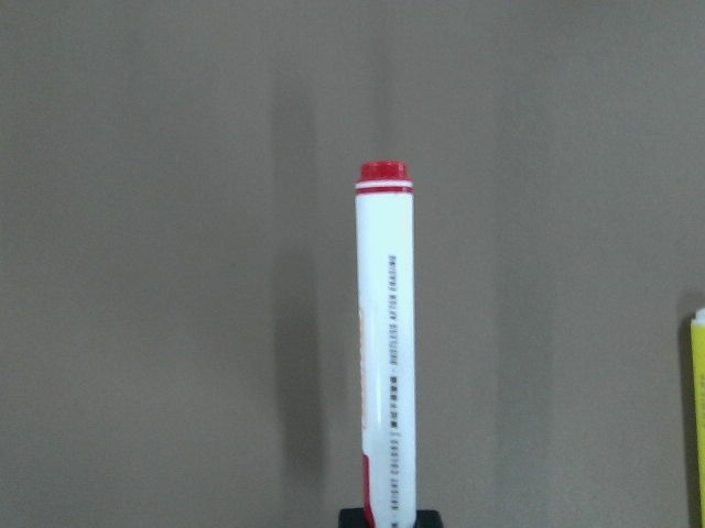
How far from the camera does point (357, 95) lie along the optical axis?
206mm

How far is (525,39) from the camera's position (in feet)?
0.676

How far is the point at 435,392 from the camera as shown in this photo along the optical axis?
0.687ft

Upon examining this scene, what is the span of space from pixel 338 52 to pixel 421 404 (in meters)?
0.147

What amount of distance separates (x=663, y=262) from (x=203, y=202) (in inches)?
7.49

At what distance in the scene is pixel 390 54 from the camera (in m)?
0.206

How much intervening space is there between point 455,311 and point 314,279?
0.059 m

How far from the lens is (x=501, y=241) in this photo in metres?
0.209

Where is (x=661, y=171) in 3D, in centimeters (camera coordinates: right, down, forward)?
(12.7, -3.9, 20.9)

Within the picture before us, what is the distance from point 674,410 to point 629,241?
0.074 meters

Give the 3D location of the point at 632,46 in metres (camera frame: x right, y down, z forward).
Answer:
(0.115, -0.090, 0.209)

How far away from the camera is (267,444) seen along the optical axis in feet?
0.683

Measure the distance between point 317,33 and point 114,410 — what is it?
173 millimetres

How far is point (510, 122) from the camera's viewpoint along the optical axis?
8.15 inches

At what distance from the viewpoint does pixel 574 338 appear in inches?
8.29

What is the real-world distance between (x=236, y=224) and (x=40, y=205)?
79 millimetres

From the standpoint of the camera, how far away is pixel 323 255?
0.679 ft

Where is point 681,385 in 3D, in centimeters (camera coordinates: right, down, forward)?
(13.7, 5.0, 21.2)
